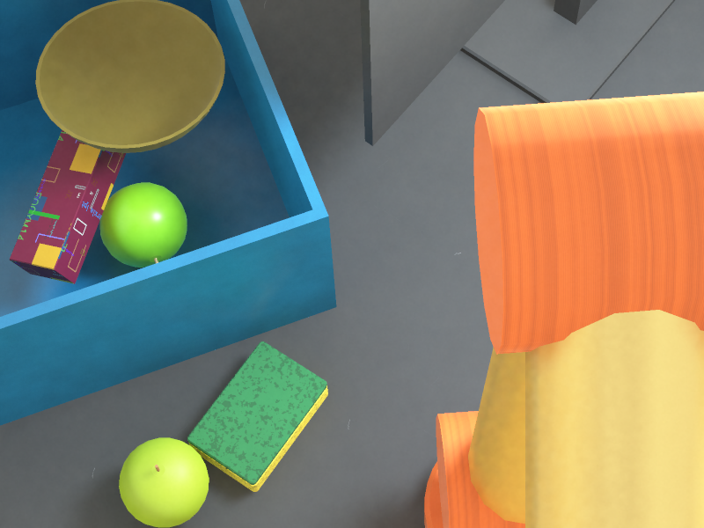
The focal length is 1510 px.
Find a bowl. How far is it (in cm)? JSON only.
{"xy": [130, 75], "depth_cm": 125.4}
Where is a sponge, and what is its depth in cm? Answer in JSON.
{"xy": [258, 416], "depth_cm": 121.2}
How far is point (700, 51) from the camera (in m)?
1.379
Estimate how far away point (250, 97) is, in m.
1.291
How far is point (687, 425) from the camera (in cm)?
60.9
